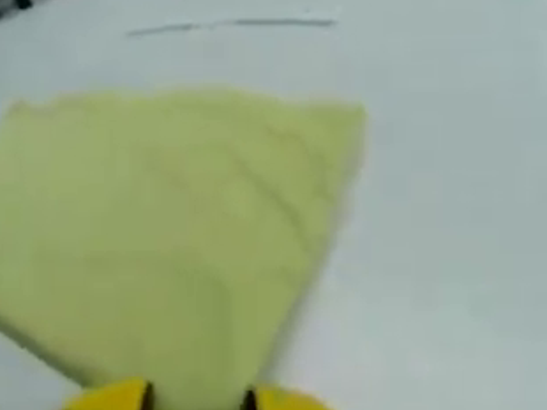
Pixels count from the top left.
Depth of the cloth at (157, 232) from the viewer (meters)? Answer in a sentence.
The distance between the lens and the cloth at (157, 232) is 0.179 meters.
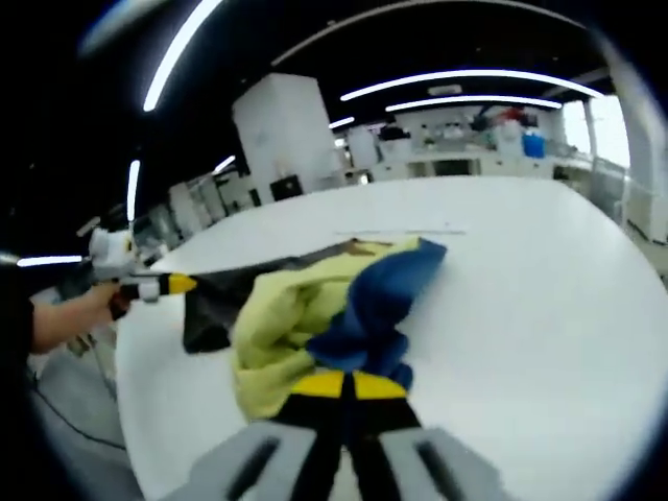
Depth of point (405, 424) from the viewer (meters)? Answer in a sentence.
The distance between the lens and point (405, 424) is 0.065 meters.
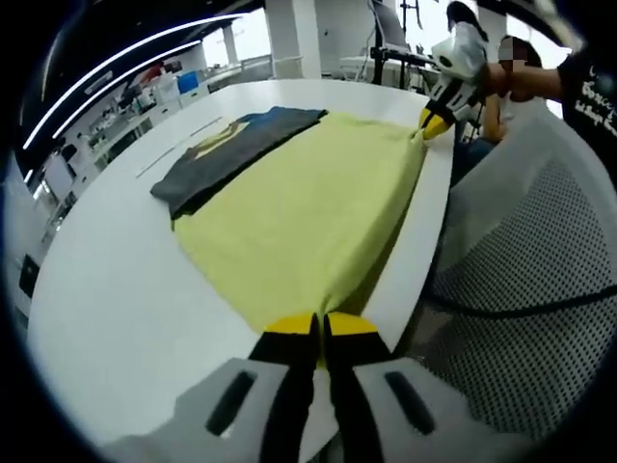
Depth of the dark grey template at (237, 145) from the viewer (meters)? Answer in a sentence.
The distance between the lens and the dark grey template at (237, 145) is 0.319 meters.
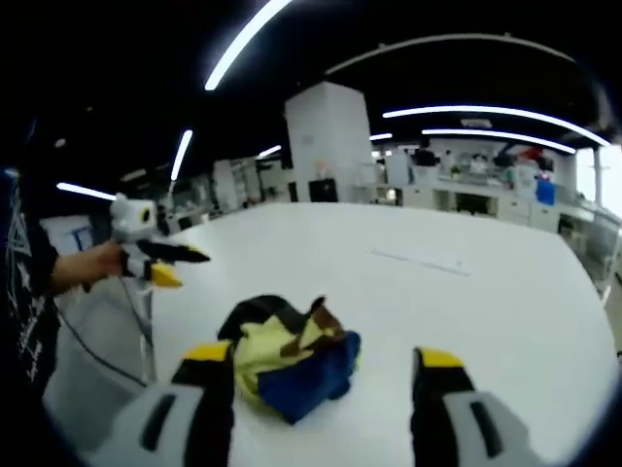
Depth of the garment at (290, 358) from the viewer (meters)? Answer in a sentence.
The distance between the lens and the garment at (290, 358) is 0.178 meters.
